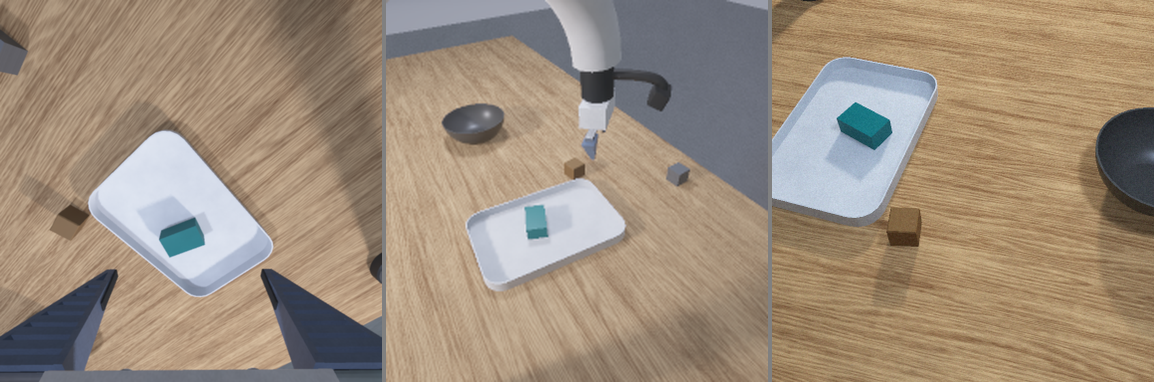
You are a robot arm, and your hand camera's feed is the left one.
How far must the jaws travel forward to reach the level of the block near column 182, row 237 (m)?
0.205

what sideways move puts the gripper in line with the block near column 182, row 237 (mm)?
left by 13

